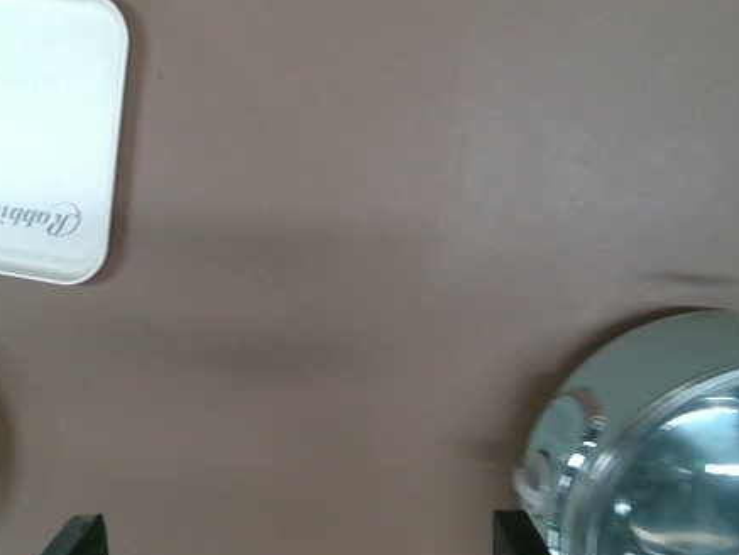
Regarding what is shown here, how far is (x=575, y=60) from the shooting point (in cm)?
45.8

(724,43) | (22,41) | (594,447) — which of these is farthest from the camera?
(22,41)

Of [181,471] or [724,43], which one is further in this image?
[181,471]

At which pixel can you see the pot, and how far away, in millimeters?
(722, 471), 432 millimeters

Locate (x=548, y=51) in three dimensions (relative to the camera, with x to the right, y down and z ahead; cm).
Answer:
(12.4, -15.7, 45.9)

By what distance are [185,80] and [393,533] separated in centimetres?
38.1

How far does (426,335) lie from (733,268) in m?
0.22

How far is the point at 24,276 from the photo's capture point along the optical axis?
0.50 meters

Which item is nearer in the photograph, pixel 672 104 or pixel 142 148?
pixel 672 104

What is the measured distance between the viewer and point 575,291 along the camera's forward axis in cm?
47.6

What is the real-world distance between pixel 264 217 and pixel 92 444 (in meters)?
0.24

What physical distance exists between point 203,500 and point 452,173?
1.056 feet

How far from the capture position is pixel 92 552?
0.14m

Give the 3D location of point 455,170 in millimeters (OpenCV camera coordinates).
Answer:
(62, -77, 474)

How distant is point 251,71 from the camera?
477mm

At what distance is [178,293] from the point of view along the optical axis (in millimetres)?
501

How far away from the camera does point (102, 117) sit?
1.596 ft

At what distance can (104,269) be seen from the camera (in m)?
0.50
